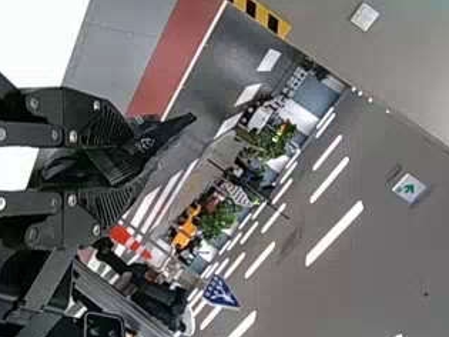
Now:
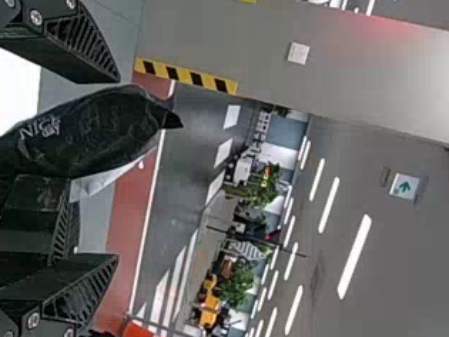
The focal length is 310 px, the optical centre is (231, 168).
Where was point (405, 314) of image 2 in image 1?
[358, 298]
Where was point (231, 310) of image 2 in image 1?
[204, 241]
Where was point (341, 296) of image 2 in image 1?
[307, 263]
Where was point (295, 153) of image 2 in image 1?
[316, 120]
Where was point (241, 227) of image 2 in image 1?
[239, 172]
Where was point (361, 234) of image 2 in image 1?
[348, 217]
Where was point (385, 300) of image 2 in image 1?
[345, 280]
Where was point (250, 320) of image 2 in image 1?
[217, 255]
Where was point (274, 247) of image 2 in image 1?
[262, 200]
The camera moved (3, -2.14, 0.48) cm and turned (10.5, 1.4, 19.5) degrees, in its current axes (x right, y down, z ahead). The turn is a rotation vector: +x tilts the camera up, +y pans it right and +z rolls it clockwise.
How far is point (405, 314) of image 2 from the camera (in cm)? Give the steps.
Same point in image 1: (358, 298)
Lens distortion: small
Corrected for the turn = (358, 298) rotated by (-10.5, -1.4, -19.5) degrees = (408, 313)
Disparity in x = 408 - 405 = 3 px, too small to triangulate
Depth ≈ 273.9 cm
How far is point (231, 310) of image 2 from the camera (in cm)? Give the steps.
Same point in image 1: (204, 241)
Lens distortion: small
Corrected for the turn = (204, 241) rotated by (-10.5, -1.4, -19.5) degrees = (232, 310)
Disparity in x = 232 - 231 = 1 px, too small to triangulate
Depth ≈ 847.0 cm
